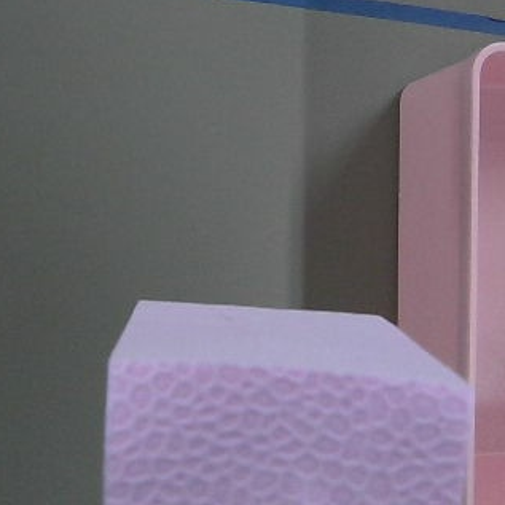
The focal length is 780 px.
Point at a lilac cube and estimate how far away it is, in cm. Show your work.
Pixel: (255, 418)
Opposite edges: (107, 415), (472, 415)
Size in pixels = 472 - 107 = 365 px
Real size: about 5.4 cm
Distance from the camera = focal length * real size / size in pixels = 780 * 5.4 / 365 = 11.5 cm
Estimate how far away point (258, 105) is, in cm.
44.1
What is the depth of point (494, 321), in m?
0.46
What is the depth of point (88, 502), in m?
0.42
